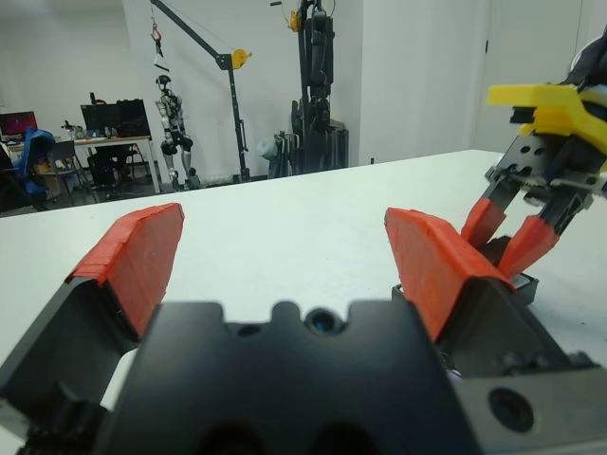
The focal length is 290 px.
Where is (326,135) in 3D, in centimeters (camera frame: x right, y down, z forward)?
(27.3, -68.2, 187.6)

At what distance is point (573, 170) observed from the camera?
19.0 cm

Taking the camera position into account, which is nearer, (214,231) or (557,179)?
(557,179)

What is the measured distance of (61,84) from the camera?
9.651ft

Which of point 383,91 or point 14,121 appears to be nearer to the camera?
point 383,91

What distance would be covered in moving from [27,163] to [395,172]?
2925mm

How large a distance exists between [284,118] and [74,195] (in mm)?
2344

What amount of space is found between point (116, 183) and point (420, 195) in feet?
11.207

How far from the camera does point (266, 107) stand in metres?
2.749

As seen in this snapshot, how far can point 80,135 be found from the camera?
117.05 inches

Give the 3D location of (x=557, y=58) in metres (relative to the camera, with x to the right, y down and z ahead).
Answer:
(1.729, -1.148, 1.729)

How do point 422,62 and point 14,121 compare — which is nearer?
point 422,62

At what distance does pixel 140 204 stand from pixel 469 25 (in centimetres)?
283.3

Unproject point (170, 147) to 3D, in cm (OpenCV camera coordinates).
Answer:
(-88.6, -70.3, 219.5)

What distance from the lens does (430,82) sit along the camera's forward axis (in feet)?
7.502

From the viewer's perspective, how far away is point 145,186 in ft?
10.361

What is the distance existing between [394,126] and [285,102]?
41.59 inches

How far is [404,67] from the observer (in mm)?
2211

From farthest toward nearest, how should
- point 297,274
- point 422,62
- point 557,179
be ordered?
point 422,62, point 297,274, point 557,179

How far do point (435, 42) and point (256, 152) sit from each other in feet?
5.637

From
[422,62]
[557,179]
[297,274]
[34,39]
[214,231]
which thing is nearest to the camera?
[557,179]

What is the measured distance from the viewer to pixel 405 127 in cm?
239.4

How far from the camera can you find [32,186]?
2.392 meters
